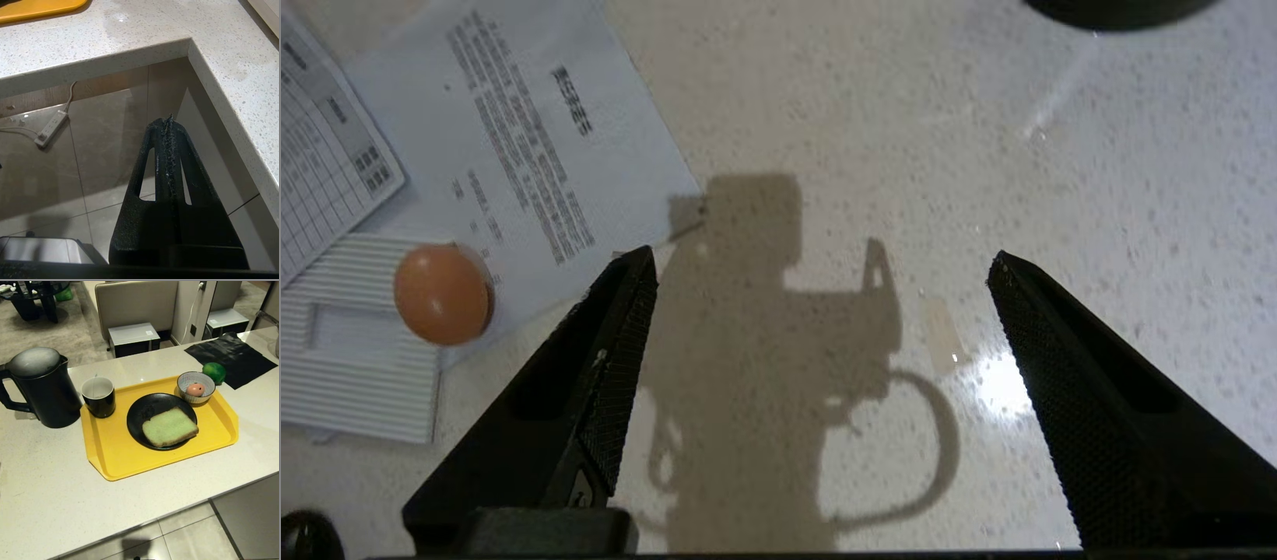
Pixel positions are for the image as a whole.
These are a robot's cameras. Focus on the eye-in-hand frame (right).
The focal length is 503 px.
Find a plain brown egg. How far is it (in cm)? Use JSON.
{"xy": [442, 293], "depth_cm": 27.1}
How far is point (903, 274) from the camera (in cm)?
25.8
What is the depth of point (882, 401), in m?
0.258
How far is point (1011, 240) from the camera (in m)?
0.248
